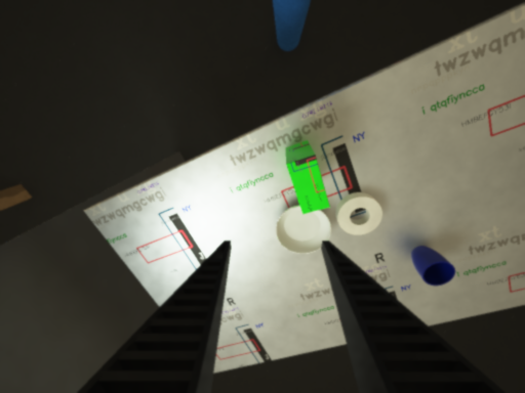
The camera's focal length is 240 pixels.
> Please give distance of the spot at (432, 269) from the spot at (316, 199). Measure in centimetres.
28.5 centimetres
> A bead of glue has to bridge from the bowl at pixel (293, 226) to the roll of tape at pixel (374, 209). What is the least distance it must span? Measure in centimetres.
1.4 centimetres
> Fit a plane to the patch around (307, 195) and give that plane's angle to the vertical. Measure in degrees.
90°
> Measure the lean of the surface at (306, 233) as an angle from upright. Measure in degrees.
90°
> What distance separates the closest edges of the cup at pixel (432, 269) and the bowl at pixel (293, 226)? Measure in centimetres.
15.1 centimetres
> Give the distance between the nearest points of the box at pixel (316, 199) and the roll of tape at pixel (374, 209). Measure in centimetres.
5.1 centimetres
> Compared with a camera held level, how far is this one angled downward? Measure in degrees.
67°
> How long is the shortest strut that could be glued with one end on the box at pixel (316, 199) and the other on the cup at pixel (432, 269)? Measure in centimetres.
20.9 centimetres
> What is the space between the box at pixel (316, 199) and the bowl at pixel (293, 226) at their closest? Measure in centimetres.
2.3 centimetres
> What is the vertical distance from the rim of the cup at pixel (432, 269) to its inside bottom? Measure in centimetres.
5.2 centimetres
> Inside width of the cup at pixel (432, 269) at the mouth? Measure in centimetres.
4.5 centimetres
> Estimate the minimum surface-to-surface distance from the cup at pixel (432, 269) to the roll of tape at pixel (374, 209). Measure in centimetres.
8.9 centimetres
